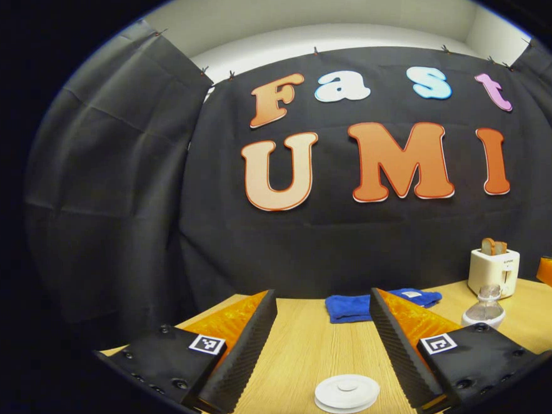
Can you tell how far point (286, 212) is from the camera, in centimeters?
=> 73.3
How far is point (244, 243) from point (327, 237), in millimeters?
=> 335
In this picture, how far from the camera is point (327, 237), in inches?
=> 26.2
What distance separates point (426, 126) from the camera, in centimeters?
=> 51.2
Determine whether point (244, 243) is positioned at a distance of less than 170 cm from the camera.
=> Yes.
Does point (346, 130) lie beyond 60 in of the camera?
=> No.
